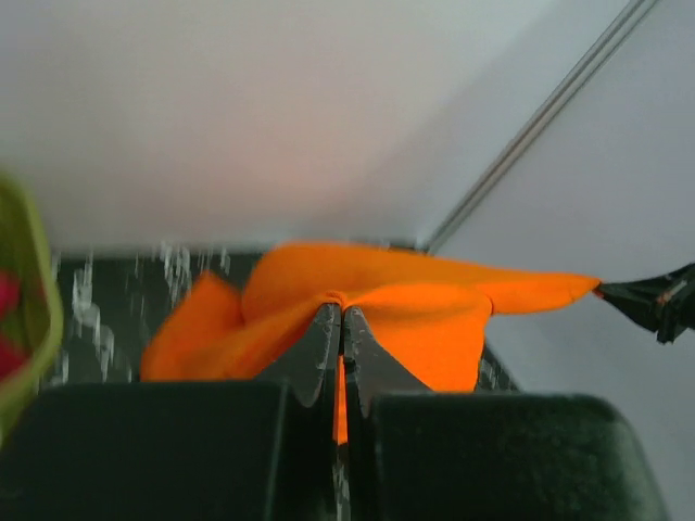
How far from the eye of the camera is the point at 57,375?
488 millimetres

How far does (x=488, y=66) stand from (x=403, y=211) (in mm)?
321

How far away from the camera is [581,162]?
2.682ft

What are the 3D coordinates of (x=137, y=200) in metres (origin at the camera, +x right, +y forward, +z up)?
(-0.281, 0.559, 0.085)

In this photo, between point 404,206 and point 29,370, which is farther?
point 404,206

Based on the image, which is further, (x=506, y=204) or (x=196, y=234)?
(x=506, y=204)

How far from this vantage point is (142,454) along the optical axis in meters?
0.030

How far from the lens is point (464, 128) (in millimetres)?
775

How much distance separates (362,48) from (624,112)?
53.1cm

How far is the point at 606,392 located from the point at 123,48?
3.051ft

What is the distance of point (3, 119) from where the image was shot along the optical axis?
41.1 centimetres

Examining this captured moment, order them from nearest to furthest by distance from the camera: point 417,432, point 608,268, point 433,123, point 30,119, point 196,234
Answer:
1. point 417,432
2. point 30,119
3. point 196,234
4. point 433,123
5. point 608,268

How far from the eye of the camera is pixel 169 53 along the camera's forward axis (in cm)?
43.6

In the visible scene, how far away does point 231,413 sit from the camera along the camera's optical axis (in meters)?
0.032

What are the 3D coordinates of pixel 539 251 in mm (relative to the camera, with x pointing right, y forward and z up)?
(399, 886, 28)

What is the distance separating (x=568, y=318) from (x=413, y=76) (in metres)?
0.565

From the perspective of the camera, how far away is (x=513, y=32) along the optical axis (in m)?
0.644

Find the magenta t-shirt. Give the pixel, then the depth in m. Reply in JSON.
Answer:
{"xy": [8, 295], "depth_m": 0.440}
